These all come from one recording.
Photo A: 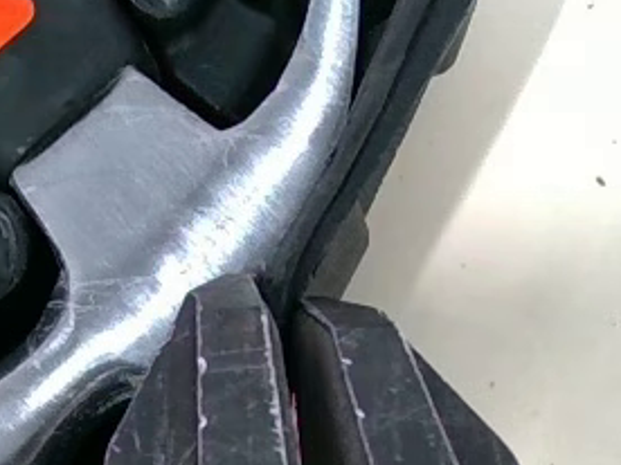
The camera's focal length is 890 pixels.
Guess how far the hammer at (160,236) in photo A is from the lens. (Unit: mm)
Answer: Its depth is about 114 millimetres.
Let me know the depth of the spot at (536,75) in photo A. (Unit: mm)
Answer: Somewhere near 137 millimetres.
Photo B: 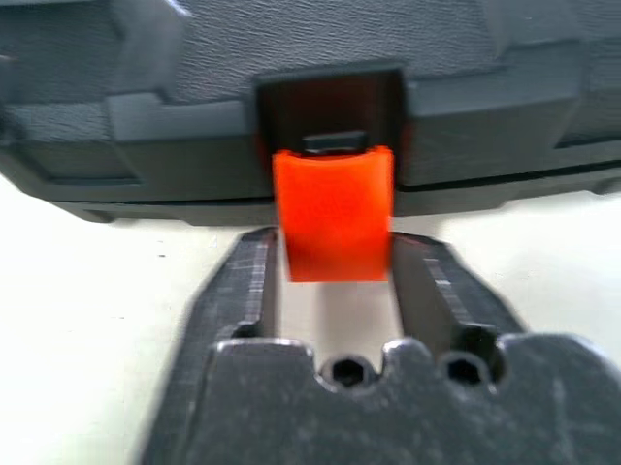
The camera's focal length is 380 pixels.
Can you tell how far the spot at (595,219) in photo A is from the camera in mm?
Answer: Its depth is about 131 millimetres.
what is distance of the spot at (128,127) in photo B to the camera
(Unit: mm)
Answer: It's roughly 90 millimetres from the lens.
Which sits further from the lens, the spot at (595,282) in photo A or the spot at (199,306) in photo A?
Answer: the spot at (595,282) in photo A
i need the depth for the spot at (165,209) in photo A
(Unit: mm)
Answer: Roughly 115 millimetres from the viewpoint.
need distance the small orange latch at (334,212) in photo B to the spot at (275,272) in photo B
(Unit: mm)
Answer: roughly 22 millimetres
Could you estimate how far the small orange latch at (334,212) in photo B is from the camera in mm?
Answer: Looks like 94 millimetres.
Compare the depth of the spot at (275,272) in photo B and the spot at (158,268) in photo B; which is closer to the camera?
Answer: Should be the spot at (275,272) in photo B.
